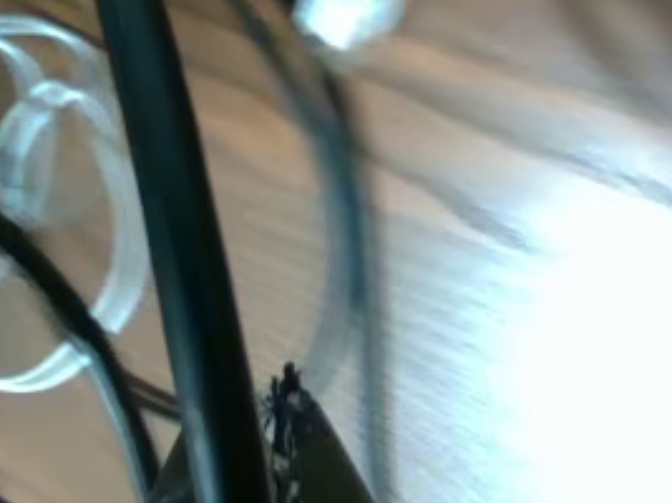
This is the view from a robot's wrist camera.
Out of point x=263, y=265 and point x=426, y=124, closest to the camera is point x=426, y=124.
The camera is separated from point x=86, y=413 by 0.294 m.
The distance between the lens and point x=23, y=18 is 0.235 m.
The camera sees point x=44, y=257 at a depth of 0.266 m.
